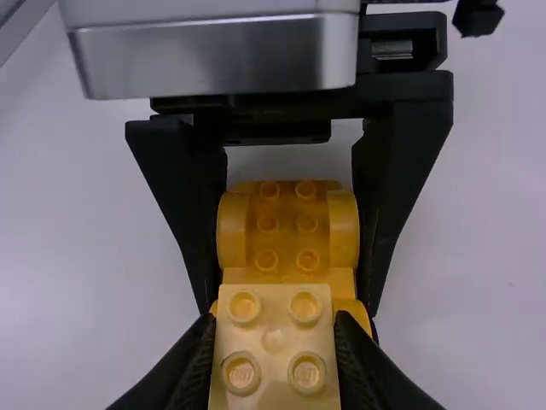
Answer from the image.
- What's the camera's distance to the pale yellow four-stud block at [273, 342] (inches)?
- Roughly 3.5 inches.
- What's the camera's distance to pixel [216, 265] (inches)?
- Roughly 5.2 inches.
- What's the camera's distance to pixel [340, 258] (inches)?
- Roughly 4.8 inches.
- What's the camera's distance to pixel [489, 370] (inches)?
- Roughly 5.1 inches.
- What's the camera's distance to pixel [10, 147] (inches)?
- Roughly 8.0 inches.
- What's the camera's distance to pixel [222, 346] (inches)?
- Roughly 3.5 inches.
